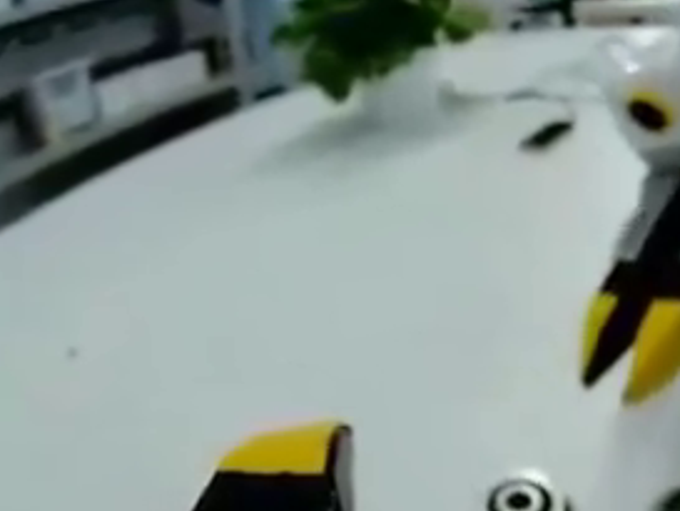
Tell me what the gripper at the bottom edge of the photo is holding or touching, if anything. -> The gripper doesn't appear to be holding anything.
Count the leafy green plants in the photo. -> There is one leafy green plant.
For this image, is the camera closer to the potted plant at (374, 16) or not, when compared with pixel (489, 51)? -> Yes.
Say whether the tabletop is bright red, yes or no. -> No, the tabletop is white.
Report the point-to-point distance between the potted plant at (374, 16) and pixel (586, 474). [metres] A rough figure will do. Digits only. -> 0.7
